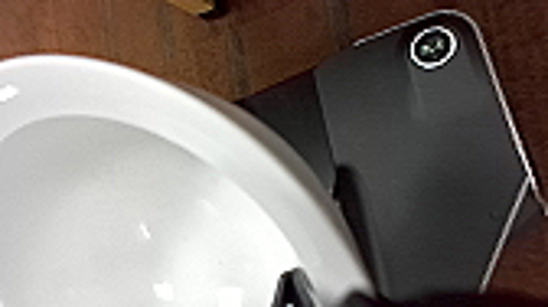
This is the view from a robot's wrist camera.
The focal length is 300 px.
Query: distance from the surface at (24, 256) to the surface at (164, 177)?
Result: 8.0 centimetres
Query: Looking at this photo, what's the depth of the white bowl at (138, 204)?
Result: 16.0 centimetres
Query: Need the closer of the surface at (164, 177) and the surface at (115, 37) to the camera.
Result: the surface at (164, 177)
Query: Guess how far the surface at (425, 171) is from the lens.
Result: 39.7 centimetres
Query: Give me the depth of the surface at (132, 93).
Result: 10.5 centimetres
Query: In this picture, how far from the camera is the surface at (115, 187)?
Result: 15.7 centimetres
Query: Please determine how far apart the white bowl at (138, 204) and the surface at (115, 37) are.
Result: 125.2 centimetres
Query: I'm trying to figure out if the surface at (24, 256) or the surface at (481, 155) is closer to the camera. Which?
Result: the surface at (24, 256)
